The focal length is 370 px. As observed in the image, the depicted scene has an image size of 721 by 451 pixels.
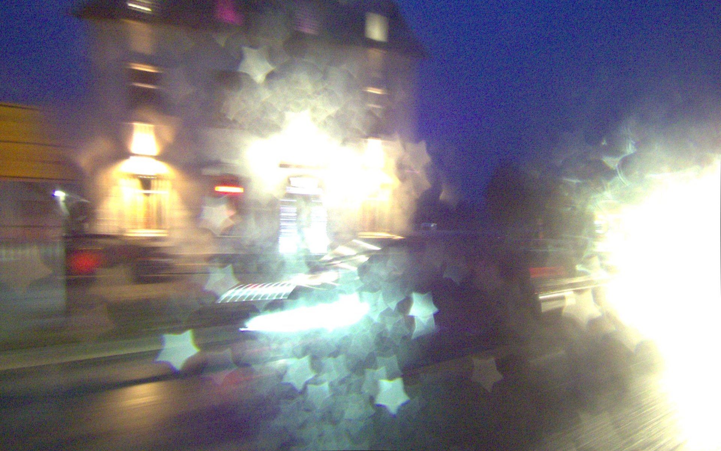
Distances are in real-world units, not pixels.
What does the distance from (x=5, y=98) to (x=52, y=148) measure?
680 millimetres

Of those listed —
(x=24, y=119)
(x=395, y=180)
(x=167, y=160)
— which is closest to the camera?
(x=24, y=119)

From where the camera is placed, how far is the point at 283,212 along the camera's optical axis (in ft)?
51.5

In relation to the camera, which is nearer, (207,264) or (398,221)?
(207,264)

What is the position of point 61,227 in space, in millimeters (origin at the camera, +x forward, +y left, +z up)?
(4734, 3865, 5)

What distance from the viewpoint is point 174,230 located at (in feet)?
48.6

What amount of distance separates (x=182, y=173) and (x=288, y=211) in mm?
4396

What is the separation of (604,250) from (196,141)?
25.9 metres

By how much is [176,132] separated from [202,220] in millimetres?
3458

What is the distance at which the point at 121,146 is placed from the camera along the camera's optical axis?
14.2 m

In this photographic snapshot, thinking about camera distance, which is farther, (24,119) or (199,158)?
(199,158)

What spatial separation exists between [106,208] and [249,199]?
5.29 meters

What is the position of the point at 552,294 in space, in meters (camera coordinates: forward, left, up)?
(4.77, -2.43, -0.83)

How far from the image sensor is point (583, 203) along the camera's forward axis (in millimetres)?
69089

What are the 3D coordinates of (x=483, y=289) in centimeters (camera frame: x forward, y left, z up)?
(408, -133, -65)

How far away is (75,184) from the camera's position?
4.86 m

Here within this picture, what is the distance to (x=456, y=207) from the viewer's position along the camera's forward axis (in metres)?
71.6

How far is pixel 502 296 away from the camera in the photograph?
4.27 m

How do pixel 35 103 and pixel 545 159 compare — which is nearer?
pixel 35 103

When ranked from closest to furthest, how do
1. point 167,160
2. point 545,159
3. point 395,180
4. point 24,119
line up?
point 24,119 → point 167,160 → point 395,180 → point 545,159

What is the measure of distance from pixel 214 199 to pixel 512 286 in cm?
1351

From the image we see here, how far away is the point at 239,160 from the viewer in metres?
15.2

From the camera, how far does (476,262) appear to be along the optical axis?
4264 millimetres
